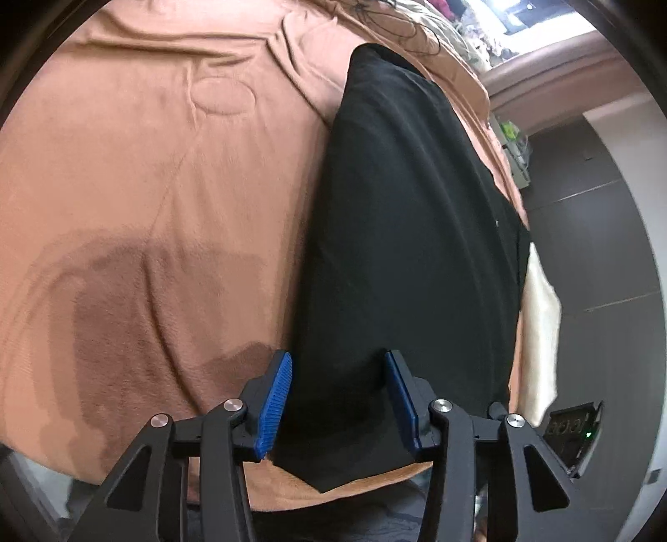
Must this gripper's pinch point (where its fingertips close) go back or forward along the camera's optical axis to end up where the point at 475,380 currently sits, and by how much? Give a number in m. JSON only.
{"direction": "forward", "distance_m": 0.044}

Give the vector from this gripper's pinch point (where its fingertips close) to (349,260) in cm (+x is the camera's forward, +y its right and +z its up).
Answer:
(0.1, 0.8, 4.9)

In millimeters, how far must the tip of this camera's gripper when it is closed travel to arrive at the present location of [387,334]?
31

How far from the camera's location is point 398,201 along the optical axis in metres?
0.148

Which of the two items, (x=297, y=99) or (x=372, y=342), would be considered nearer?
(x=372, y=342)

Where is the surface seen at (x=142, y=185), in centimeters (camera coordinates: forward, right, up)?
(10.4, -10.6, 5.7)

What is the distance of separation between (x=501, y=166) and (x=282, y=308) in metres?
0.730

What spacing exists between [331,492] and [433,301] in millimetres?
149

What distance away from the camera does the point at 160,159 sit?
11.2cm

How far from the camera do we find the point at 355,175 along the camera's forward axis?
142 mm

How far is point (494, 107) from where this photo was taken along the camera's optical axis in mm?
1086

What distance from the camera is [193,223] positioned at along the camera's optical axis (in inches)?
4.76

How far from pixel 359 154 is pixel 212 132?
0.100 meters

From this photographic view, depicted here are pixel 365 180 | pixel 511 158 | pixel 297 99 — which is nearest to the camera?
pixel 365 180

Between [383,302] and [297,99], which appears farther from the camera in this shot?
[297,99]

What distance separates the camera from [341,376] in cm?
11.9

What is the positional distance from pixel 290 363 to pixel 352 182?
0.106 metres

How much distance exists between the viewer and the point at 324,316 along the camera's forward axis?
0.125m

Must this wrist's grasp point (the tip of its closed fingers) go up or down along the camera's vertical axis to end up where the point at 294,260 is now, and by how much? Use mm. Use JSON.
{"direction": "up", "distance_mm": 52}

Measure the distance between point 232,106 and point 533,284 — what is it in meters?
0.557

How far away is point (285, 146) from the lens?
0.552ft

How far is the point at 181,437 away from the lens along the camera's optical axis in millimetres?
61

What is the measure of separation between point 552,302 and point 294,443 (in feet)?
2.430

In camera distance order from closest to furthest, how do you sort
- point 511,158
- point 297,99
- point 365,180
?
point 365,180, point 297,99, point 511,158

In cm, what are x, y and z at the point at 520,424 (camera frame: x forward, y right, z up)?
(6.0, 6.3, -4.6)

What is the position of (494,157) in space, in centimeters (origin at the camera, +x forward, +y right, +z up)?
(52.9, 43.6, 35.7)

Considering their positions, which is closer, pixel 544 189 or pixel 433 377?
pixel 433 377
